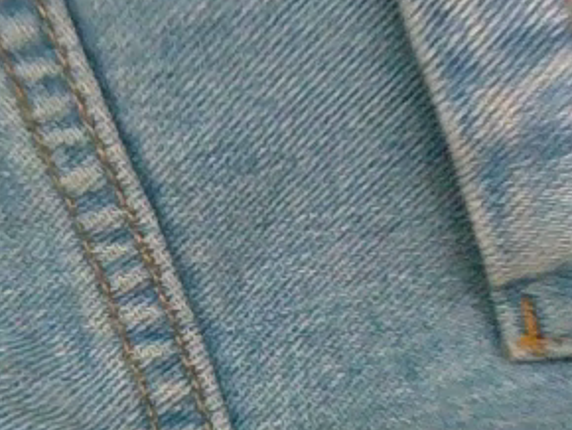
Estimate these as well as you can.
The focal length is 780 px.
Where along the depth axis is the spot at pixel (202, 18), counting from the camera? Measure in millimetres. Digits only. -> 96
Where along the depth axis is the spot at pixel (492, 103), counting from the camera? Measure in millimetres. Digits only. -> 96
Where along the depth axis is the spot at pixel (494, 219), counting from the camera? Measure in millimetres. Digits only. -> 99
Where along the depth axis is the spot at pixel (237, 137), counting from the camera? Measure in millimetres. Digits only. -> 98
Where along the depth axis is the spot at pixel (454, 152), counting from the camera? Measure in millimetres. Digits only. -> 98
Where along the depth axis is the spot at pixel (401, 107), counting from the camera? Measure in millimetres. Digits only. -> 99
